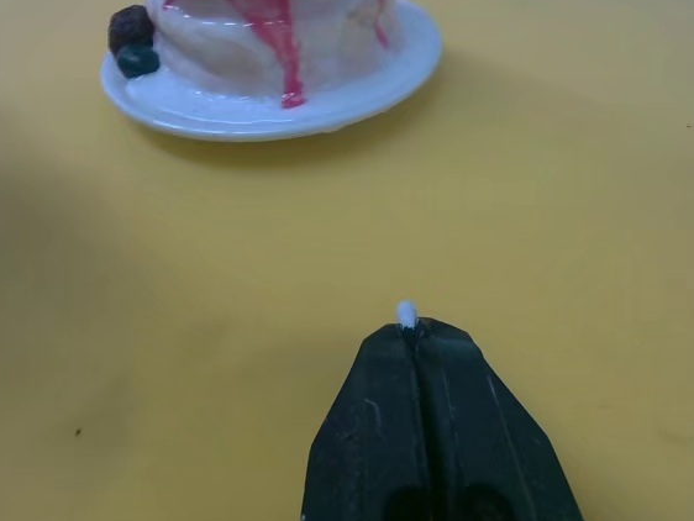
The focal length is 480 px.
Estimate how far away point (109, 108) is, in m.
0.167
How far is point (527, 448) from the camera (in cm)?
6.4
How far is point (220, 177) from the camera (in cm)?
13.8
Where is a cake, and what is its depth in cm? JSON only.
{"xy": [278, 47], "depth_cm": 13.8}
